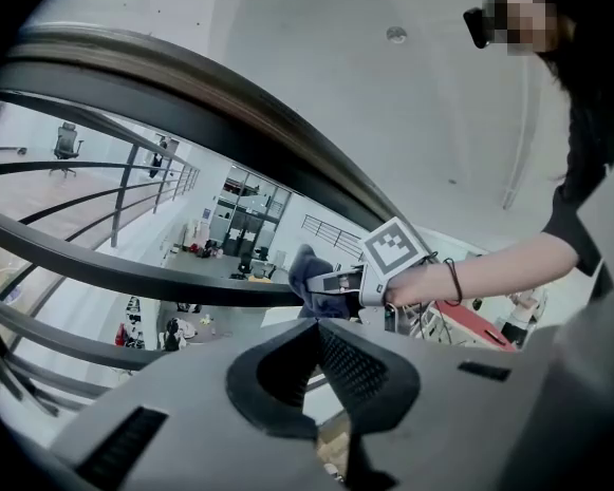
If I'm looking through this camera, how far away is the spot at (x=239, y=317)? about 485.5cm
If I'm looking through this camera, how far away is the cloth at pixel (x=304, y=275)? about 26.3cm
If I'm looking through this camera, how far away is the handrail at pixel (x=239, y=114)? about 12.0cm
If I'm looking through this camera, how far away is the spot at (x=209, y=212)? about 704.0cm
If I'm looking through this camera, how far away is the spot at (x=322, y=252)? about 823.1cm
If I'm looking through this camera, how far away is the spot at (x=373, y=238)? about 20.3cm
